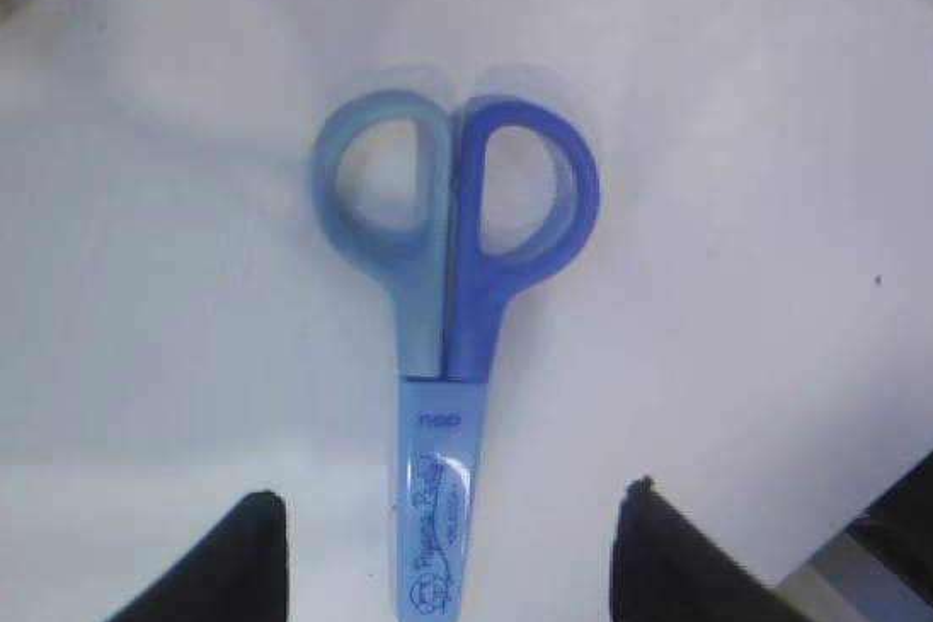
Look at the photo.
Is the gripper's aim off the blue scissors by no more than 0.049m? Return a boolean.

true

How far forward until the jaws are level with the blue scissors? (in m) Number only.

0.05

